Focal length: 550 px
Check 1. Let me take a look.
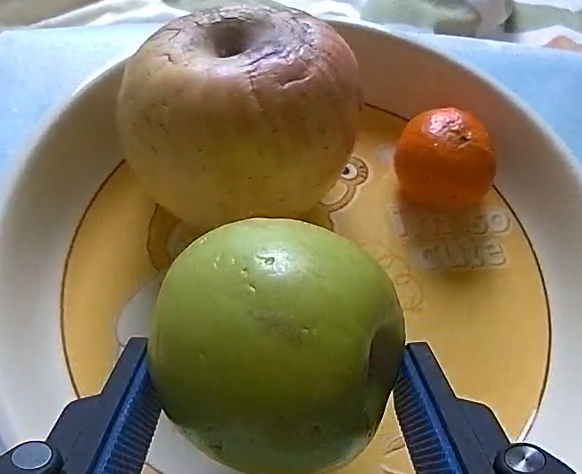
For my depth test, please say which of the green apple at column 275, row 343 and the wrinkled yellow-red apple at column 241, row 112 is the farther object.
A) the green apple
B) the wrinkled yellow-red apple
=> B
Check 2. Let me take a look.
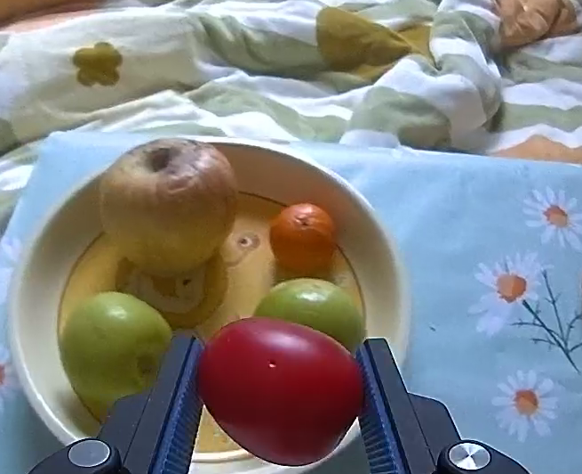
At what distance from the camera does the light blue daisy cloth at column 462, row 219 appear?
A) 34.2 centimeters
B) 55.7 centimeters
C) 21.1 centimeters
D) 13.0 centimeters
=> A
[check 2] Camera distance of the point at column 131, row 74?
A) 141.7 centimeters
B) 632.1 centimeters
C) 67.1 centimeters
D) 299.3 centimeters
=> C
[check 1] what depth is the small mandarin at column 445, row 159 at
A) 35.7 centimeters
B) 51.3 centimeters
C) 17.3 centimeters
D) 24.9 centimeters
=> C
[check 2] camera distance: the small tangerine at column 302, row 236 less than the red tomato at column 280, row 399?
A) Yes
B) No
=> B
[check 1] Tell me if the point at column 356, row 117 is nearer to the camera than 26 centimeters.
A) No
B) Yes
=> B
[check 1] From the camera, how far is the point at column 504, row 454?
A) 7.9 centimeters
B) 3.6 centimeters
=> A
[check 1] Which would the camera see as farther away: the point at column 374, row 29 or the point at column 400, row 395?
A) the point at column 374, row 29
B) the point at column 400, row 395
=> A
